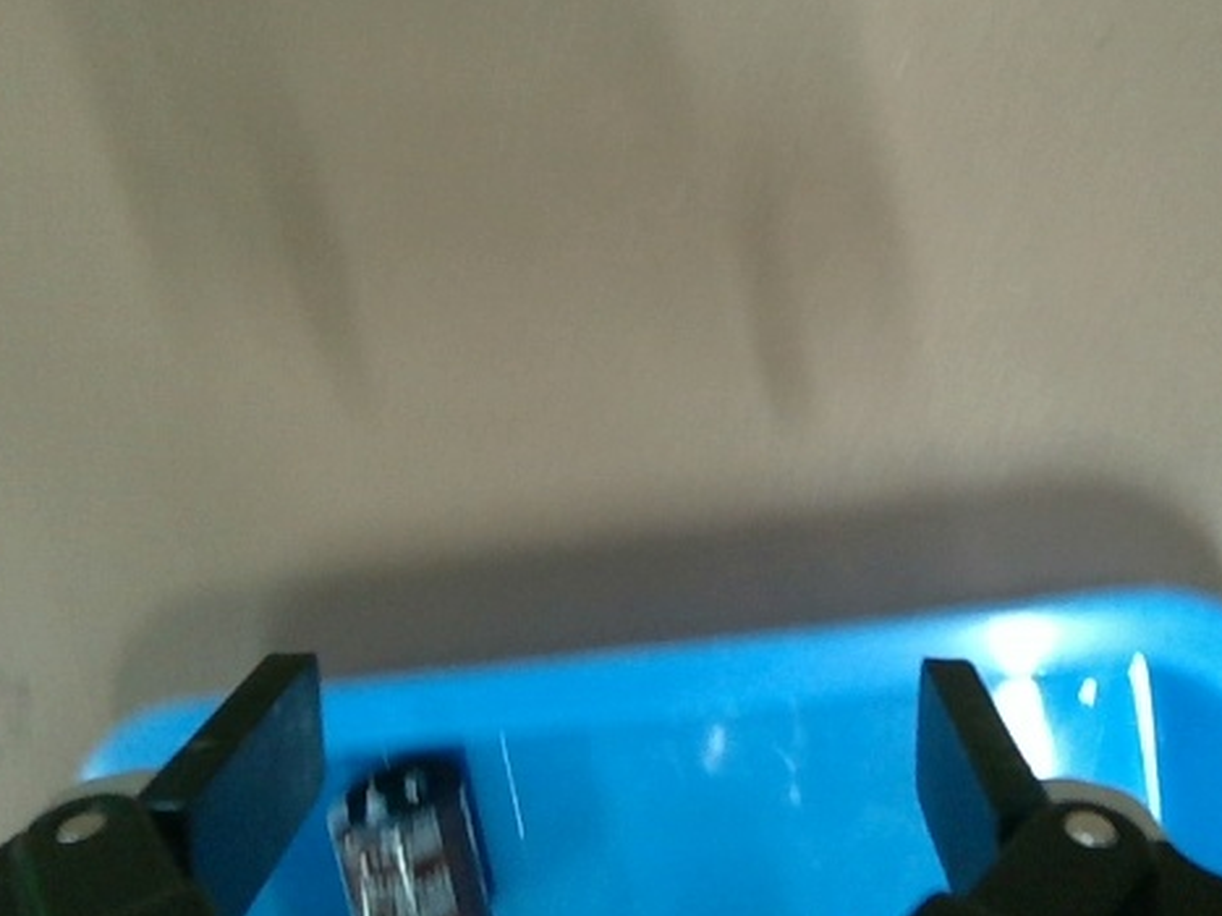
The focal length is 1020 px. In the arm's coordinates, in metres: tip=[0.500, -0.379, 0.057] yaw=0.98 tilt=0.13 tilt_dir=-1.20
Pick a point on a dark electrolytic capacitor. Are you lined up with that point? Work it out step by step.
Dark electrolytic capacitor: pixel (404, 828)
Spot straight below the gripper: (658, 551)
Gap right in the image ~ -0.056 m
Gap up in the image ~ -0.059 m
Image right, in the arm's axes = (cos(yaw), sin(yaw)) = (cos(0.98), sin(0.98)) = (0.557, 0.830)
Image up, in the arm's axes = (-sin(yaw), cos(yaw)) = (-0.830, 0.557)
Move = gap right * image right + gap up * image up = -0.056 * (0.557, 0.830) + (-0.059) * (-0.830, 0.557) = (0.018, -0.079) m
Goal = tip + move = (0.500, -0.379) + (0.018, -0.079) = (0.518, -0.458) m
Distance to move = sqrt(0.018**2 + (-0.079)**2) = 0.081 m
Lined up (within 0.02 m)? 0.081 >= 0.02, so no
